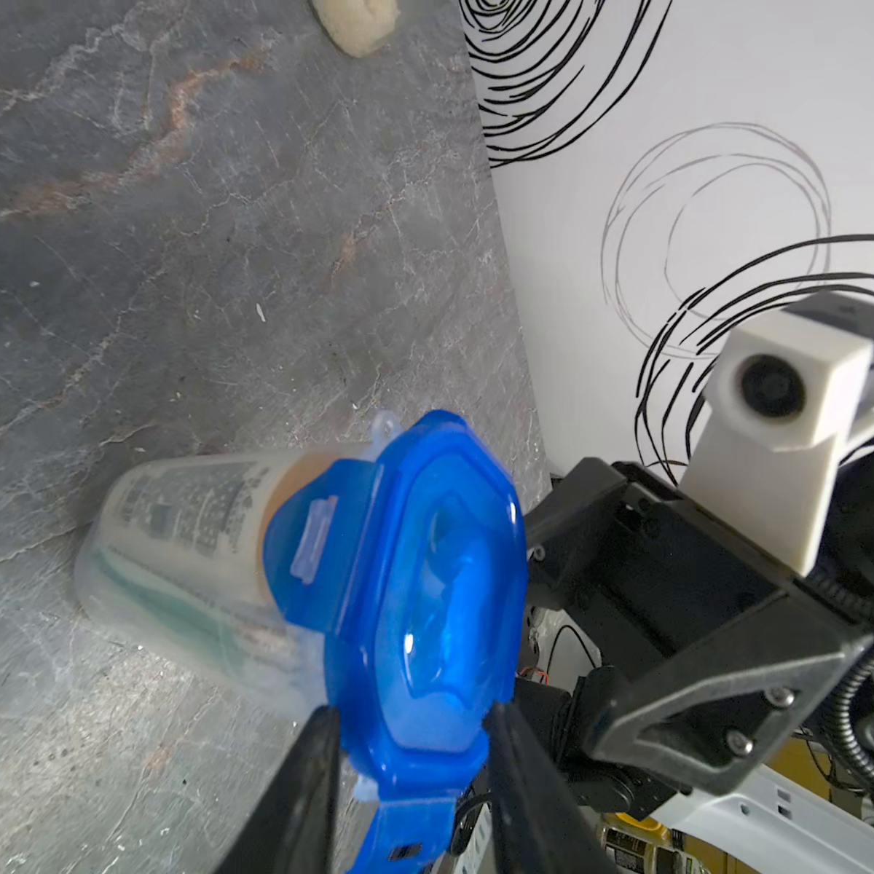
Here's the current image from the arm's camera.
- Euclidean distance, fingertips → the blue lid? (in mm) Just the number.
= 30
